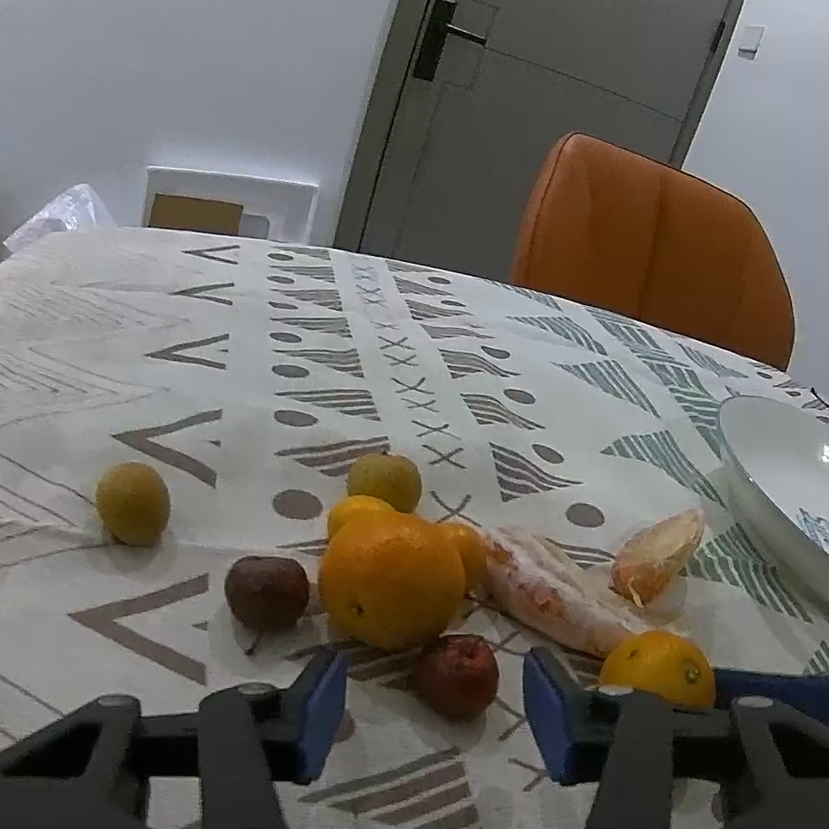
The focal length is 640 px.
How far would I have to move to get from the orange @ 390,582 to the white plate @ 819,500 in a straight line? Answer: That's roughly 33.0 centimetres.
Looking at the picture, what's the actual width of the orange @ 390,582? Answer: Something like 4.3 centimetres.
